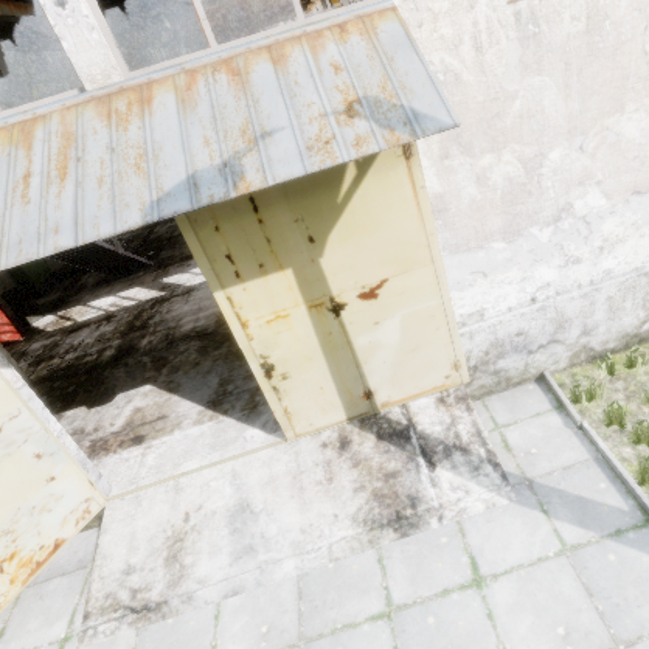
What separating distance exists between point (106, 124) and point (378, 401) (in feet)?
15.6

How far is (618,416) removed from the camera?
6.04 meters

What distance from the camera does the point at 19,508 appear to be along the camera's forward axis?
6858 millimetres

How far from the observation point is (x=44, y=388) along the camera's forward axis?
11.9m

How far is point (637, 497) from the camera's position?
519 cm

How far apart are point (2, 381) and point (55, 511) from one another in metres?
1.92

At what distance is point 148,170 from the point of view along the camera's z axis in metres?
4.49

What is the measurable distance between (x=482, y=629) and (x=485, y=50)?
600 cm

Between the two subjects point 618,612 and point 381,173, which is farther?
point 381,173

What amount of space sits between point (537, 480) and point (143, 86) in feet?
20.2

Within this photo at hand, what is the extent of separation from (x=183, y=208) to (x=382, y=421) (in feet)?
14.3

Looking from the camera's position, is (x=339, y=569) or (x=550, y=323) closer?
(x=339, y=569)

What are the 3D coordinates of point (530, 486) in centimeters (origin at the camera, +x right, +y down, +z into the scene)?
(257, 201, 589)

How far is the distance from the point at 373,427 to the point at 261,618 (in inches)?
108

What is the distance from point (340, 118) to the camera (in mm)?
4265

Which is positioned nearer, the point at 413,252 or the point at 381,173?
the point at 381,173

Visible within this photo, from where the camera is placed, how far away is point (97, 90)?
5.18 m

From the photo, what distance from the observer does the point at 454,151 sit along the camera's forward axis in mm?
5632

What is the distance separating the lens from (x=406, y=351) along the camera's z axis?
6.91 m

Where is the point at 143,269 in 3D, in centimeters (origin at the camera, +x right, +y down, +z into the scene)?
(-578, -182, 1727)

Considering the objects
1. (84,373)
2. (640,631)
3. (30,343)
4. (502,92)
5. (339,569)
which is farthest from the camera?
(30,343)

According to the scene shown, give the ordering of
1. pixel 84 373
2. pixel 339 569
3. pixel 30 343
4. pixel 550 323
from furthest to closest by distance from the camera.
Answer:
pixel 30 343 → pixel 84 373 → pixel 550 323 → pixel 339 569

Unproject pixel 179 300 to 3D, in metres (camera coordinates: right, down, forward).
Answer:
(-3.74, -0.65, 13.88)
